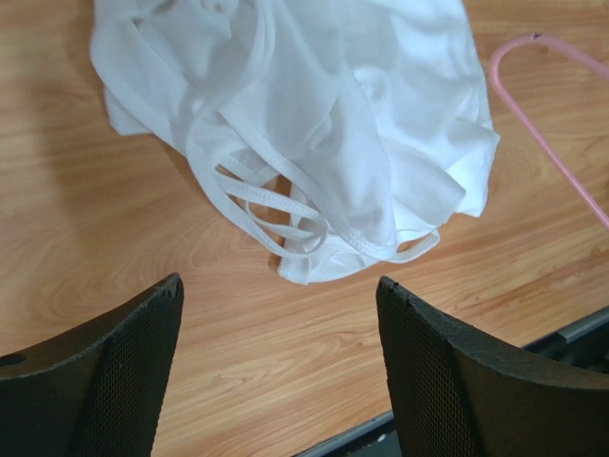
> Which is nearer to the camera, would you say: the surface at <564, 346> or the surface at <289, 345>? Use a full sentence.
Of the surface at <564, 346> and the surface at <289, 345>, the camera is closer to the surface at <289, 345>.
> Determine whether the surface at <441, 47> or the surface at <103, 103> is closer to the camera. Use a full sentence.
Looking at the surface at <441, 47> and the surface at <103, 103>, what sits nearer the lens is the surface at <103, 103>.
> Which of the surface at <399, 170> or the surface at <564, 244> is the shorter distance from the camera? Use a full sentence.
Of the surface at <564, 244> and the surface at <399, 170>, the one nearer the lens is the surface at <399, 170>.
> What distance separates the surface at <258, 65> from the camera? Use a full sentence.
Relative to the camera, the surface at <258, 65> sits at a depth of 172 mm.
